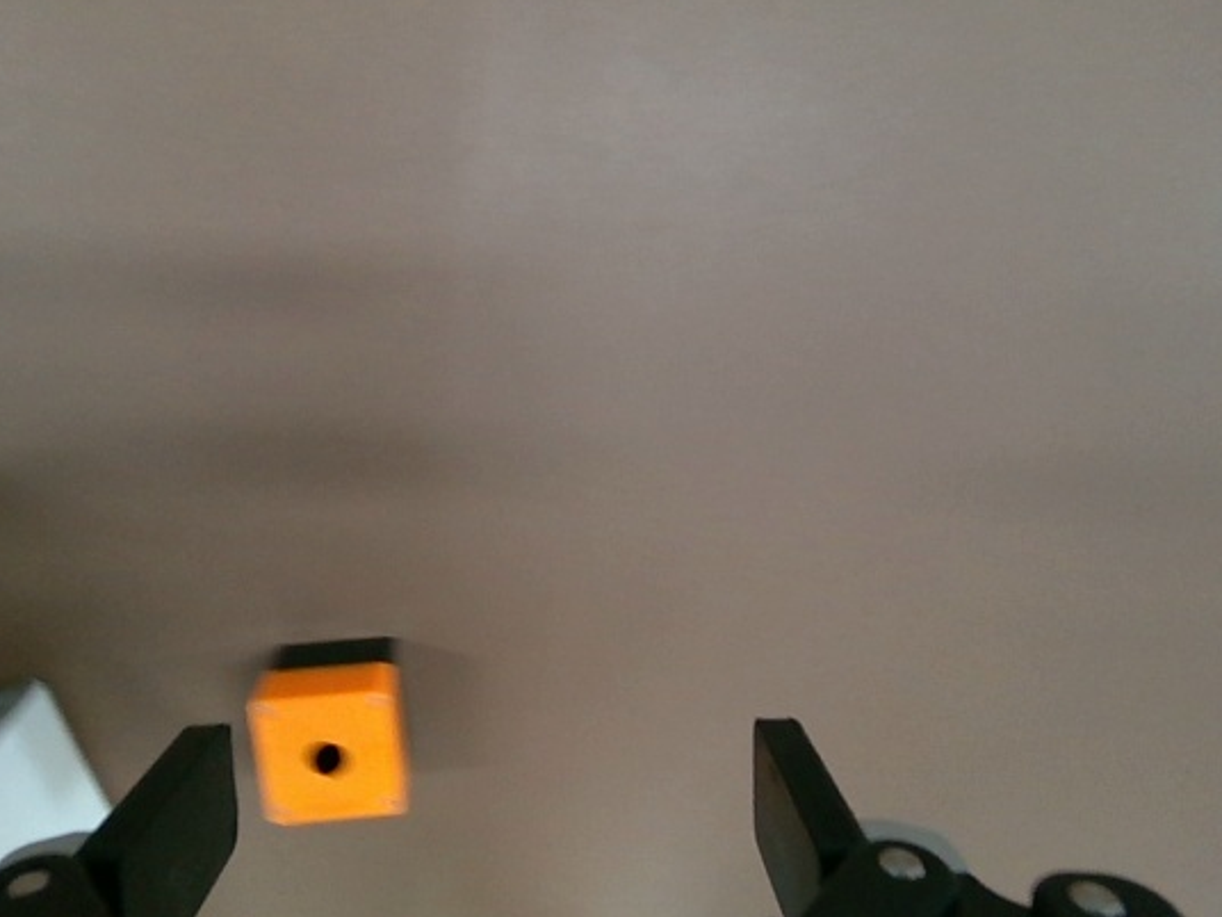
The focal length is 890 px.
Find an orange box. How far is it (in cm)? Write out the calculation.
Pixel: (327, 715)
Edges: (319, 643), (335, 820)
Size in the image = √((335 - 319)² + (820 - 643)²) = 178 px
Actual size ≈ 10.0 cm
Depth = focal length × actual size / size in the image = 890 × 10.0 / 178 = 50.0 cm
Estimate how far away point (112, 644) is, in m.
0.525
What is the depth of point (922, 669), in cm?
57.1
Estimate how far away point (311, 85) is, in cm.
45.9
